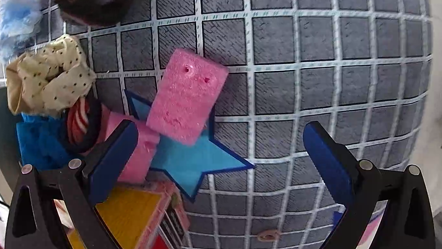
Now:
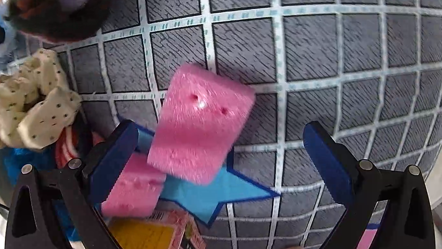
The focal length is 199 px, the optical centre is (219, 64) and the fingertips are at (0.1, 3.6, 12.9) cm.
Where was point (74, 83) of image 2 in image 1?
[92, 63]
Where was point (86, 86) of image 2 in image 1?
[101, 66]
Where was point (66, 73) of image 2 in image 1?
[85, 55]
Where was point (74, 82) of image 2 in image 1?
[91, 63]
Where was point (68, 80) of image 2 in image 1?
[87, 61]
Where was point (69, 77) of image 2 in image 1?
[87, 58]
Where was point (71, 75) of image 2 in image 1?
[89, 57]
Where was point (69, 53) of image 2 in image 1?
[90, 39]
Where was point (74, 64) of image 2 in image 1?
[93, 48]
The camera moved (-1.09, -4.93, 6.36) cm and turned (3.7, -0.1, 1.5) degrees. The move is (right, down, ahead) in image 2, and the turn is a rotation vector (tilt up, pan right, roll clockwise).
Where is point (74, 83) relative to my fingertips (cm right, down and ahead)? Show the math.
Match in image 1: (92, 63)
Lens distortion: too large to triangulate
Depth ≈ 13.9 cm
Right of the camera ≈ -12.6 cm
Down from the camera ≈ 1.7 cm
Offset = (right, down, depth) − fingertips = (-12.6, 1.7, 13.9) − (0.1, 3.6, 12.9) = (-12.7, -1.9, 1.0) cm
If I closed now, would that point be between the fingertips? no
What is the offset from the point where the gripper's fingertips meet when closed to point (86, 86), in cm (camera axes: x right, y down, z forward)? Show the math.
Match in image 1: (101, 66)
Lens distortion: too large to triangulate
Depth ≈ 13.5 cm
Right of the camera ≈ -10.8 cm
Down from the camera ≈ 1.9 cm
Offset = (right, down, depth) − fingertips = (-10.8, 1.9, 13.5) − (0.1, 3.6, 12.9) = (-10.9, -1.7, 0.6) cm
If I closed now, would that point be between the fingertips? no
